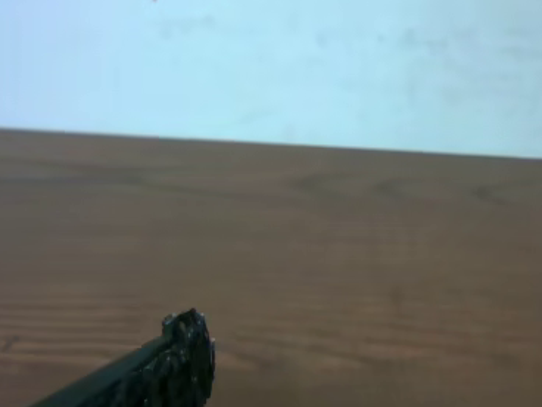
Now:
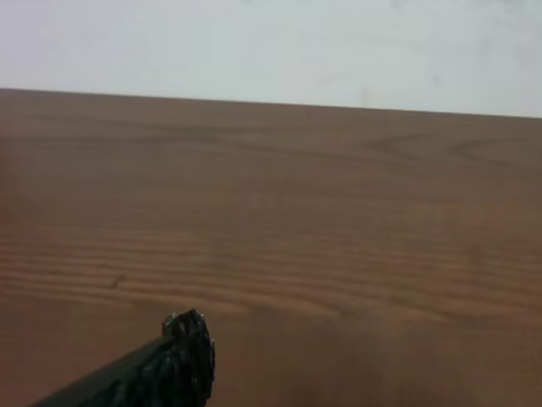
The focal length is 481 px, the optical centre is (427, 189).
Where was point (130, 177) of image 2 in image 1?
[29, 222]
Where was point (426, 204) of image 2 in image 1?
[349, 245]
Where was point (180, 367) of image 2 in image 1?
on the gripper
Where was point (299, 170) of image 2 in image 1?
[219, 211]
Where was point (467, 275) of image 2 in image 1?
[388, 318]
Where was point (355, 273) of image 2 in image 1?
[275, 321]
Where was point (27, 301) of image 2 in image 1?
out of view
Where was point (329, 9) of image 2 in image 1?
[252, 46]
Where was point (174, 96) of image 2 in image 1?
[84, 130]
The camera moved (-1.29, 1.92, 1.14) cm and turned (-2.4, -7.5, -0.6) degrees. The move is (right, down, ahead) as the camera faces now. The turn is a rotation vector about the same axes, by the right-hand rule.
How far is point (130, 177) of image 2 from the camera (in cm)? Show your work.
In image 1: (29, 222)
Lens distortion: too large to triangulate
Estimated depth ~ 45.5 cm
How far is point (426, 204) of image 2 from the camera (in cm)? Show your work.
In image 1: (349, 245)
Lens distortion: small
Without the rotation = (349, 245) rotated by (2.4, 7.5, 0.6) degrees = (412, 224)
Shift in y = 224 - 204 = 20 px
Pixels from centre = 224 - 189 = 35 px
Depth = (focal length * move down - pixels from centre * move ahead) / shift = (481 * 1.92 - 35 * 1.14) / 20 = (923.52 - 39.9) / 20 = 883.62 / 20 = 44.2 cm
